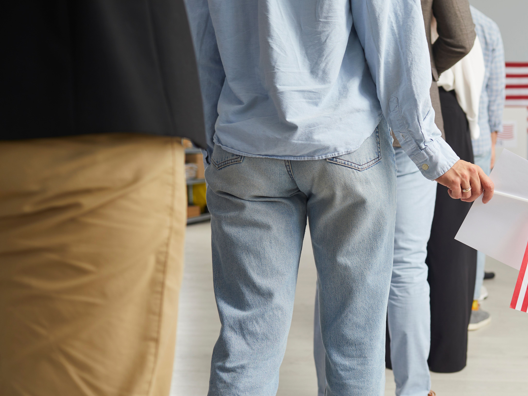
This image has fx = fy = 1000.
- Give me the direct distance from the light blue trousers near column 264, row 316 to the plaid shirt sleeve near column 495, row 79. Measure in m.
- Around 2.21 m.
- depth of the light blue trousers near column 264, row 316
Measure in m.
- Around 2.14 m.
- Distance of the black trousers near column 450, row 258 from the lens? Measure in m.
- Around 3.31 m.
- Depth reading at the plaid shirt sleeve near column 495, row 79? Measure in m.
- Around 4.06 m.
- Looking at this photo, what's the depth of the spot at column 111, row 42? Measure in m.
- Around 1.68 m.
- At what distance from the camera does the spot at column 514, row 247 appear? Measure in m.
- Around 2.52 m.
